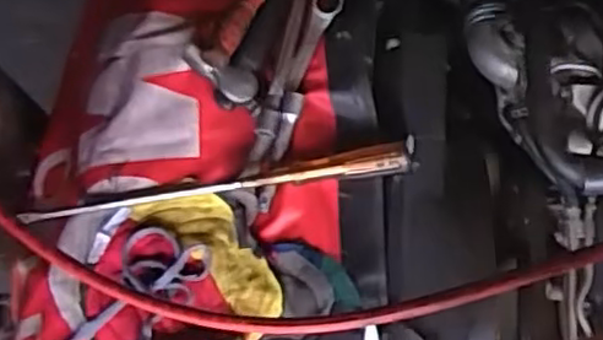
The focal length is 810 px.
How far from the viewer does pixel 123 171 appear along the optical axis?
823 mm

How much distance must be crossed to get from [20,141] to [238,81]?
28.6 centimetres

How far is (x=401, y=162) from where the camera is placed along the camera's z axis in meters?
0.766

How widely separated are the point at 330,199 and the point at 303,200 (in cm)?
2.8

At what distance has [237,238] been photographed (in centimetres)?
79.8

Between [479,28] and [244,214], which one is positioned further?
[479,28]

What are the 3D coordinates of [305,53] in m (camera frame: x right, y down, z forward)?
(0.005, -0.119, 0.830)

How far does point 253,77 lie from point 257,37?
0.150 ft

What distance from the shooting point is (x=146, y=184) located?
816mm

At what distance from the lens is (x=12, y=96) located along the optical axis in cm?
92.6

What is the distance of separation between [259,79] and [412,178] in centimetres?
18.4

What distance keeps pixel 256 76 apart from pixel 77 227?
0.232 m

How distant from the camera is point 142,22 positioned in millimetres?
876

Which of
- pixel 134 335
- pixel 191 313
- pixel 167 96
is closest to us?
pixel 191 313

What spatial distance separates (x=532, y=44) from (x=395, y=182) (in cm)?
23.7

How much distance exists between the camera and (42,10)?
74.48 inches

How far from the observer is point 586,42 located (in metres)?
0.863

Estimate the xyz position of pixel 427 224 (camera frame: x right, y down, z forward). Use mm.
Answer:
(125, 54, 796)

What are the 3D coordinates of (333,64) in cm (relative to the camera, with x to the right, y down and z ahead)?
(3.3, -10.7, 82.0)

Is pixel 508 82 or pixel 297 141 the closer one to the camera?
pixel 297 141

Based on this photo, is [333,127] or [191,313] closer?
[191,313]

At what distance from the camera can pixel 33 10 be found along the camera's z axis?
188.8 centimetres

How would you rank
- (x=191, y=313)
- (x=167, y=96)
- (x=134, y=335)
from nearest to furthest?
(x=191, y=313), (x=134, y=335), (x=167, y=96)
